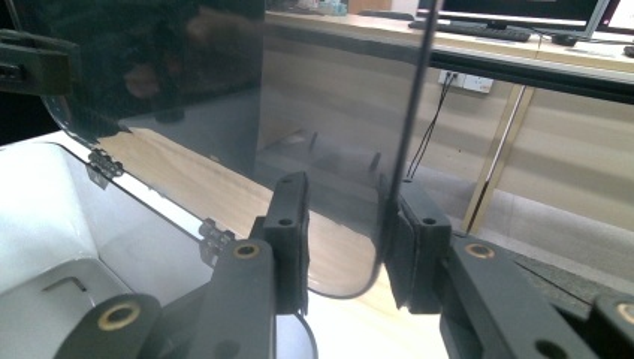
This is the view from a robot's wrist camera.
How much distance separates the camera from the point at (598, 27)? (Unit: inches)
Around 44.0 inches.

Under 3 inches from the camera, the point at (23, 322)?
nope

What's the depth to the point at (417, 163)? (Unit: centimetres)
Roughly 133.8 centimetres.

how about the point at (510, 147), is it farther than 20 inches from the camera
yep

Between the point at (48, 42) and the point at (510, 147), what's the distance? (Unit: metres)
About 1.271 metres.

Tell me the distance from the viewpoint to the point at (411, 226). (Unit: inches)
About 3.1 inches.

